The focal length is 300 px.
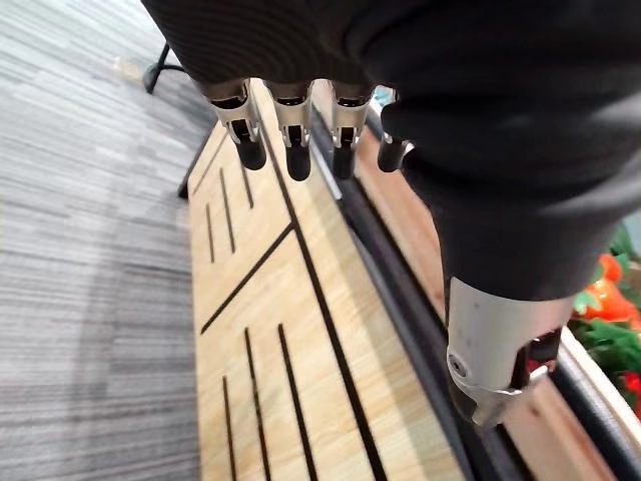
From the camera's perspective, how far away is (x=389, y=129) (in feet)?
0.22

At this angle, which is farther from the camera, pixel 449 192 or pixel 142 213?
pixel 142 213

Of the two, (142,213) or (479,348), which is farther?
(142,213)

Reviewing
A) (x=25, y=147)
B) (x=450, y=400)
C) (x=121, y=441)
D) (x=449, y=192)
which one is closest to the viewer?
(x=449, y=192)

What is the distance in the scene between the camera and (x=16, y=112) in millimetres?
866

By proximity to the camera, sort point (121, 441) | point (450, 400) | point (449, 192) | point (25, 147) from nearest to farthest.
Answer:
point (449, 192) → point (450, 400) → point (121, 441) → point (25, 147)

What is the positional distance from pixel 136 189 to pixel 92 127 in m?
0.27

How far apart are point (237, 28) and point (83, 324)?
0.83 metres

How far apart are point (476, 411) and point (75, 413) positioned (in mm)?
765

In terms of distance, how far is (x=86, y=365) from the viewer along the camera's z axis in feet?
2.08

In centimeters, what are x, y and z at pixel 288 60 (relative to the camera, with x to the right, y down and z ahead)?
(-1.0, -4.7, 7.6)

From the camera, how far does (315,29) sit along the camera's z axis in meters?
0.07

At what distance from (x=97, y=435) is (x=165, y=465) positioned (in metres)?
0.14

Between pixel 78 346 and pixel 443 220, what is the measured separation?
32.61 inches

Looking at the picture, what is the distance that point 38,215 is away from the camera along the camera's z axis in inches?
29.57

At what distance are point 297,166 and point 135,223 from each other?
2.986 feet

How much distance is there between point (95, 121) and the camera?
1007 mm

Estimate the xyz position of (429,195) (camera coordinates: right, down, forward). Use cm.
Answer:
(2.1, -1.1, 6.5)

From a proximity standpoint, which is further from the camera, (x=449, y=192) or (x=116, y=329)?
(x=116, y=329)

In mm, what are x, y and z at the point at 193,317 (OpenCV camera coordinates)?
(-365, 183, 822)

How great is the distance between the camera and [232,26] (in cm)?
6.6

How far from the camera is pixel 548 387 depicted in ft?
0.67

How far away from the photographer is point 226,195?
77.2 cm
